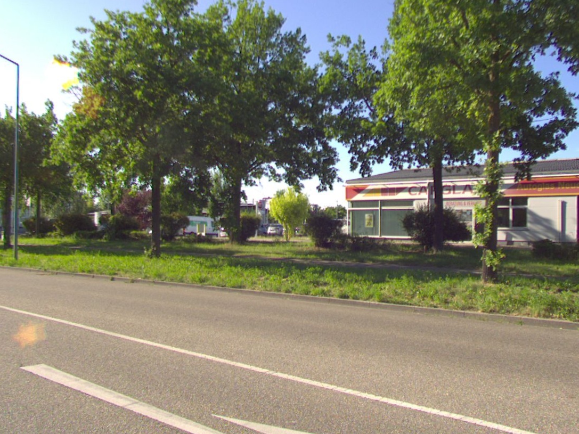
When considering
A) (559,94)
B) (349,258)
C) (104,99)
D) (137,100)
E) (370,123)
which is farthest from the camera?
(349,258)

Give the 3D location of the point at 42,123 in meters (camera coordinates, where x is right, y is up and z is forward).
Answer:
(-12.80, 4.70, 27.51)

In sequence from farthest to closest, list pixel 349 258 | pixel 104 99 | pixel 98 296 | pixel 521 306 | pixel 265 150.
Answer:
pixel 265 150, pixel 349 258, pixel 104 99, pixel 98 296, pixel 521 306

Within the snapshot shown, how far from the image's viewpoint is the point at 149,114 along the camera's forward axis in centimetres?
1743

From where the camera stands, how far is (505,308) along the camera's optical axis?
995 cm

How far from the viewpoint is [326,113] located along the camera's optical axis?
28.2 meters

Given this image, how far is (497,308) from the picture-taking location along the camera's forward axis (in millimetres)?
10025

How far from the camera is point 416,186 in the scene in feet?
112

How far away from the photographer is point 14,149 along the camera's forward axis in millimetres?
26572

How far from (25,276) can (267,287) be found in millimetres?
9881

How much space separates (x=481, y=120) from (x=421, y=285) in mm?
4416

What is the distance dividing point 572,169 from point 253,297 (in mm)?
22831

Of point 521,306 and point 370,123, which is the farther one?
point 370,123

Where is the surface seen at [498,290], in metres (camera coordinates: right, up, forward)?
(4.38, -1.49, 11.15)

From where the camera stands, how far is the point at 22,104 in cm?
2756

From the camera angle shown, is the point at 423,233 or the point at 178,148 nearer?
the point at 178,148

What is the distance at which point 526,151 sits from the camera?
18645 millimetres

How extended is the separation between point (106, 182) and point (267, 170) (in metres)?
10.5

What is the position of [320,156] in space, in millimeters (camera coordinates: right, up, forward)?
(1653, 3108, 28168)

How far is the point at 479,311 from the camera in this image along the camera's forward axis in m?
9.97

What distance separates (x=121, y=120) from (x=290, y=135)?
11.2 m

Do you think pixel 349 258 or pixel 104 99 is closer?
pixel 104 99

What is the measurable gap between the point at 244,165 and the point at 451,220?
8.88 metres
